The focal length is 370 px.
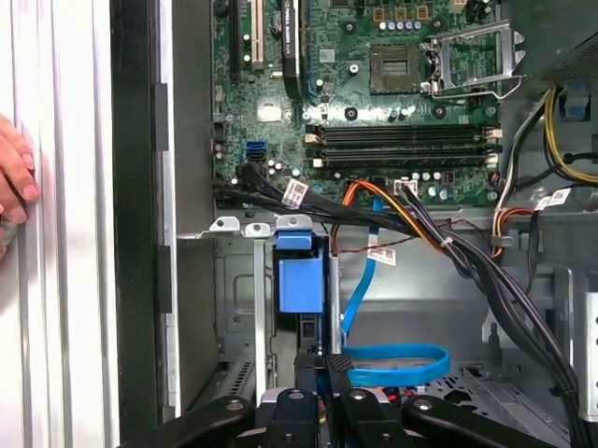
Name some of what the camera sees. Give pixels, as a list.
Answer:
- blue data cable [402,378]

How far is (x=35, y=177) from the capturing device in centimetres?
35.3

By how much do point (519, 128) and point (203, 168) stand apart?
27.2 cm

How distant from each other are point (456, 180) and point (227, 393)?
24.9 cm

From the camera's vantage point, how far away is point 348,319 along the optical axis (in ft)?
0.873

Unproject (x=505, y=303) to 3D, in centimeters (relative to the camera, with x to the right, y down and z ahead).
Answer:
(12.5, 4.5, 22.0)

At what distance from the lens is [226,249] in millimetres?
340

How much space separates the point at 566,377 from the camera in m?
0.200

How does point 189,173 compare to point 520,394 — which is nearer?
point 189,173

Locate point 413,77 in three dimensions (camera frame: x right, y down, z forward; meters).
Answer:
(0.100, -0.129, 0.315)

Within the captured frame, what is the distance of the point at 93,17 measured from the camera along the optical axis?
1.148 feet

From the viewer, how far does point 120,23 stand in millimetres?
168

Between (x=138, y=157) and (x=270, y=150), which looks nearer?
(x=138, y=157)

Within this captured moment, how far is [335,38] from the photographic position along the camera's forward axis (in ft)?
1.052

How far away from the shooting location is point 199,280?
0.940ft

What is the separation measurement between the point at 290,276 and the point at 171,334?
0.062 metres

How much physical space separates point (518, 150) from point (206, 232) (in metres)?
0.271
